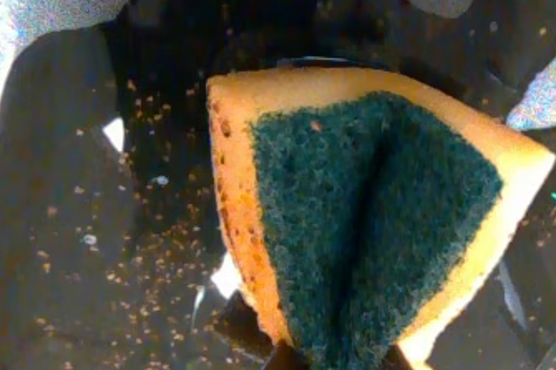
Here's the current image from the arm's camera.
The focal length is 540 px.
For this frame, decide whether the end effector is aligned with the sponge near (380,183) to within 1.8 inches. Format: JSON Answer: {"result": true}
